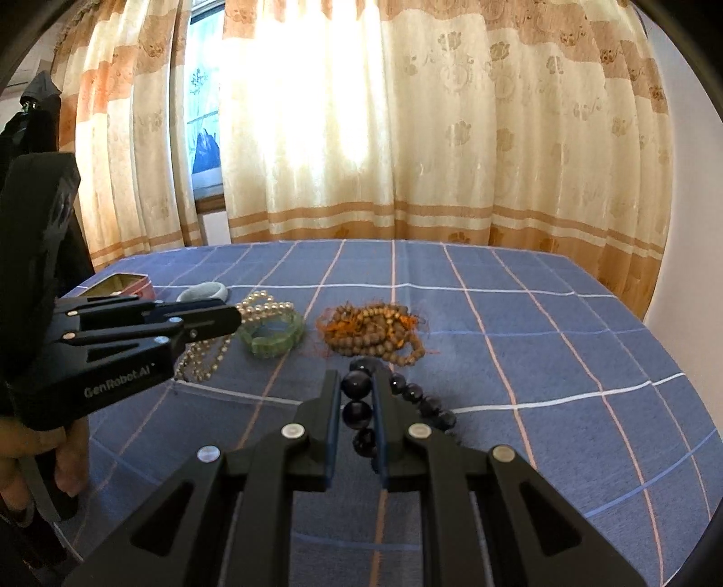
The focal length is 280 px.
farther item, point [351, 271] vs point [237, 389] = point [351, 271]
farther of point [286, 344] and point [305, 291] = point [305, 291]
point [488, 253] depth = 17.2 inches
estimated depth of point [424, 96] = 23.9 inches
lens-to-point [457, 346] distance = 9.0 inches
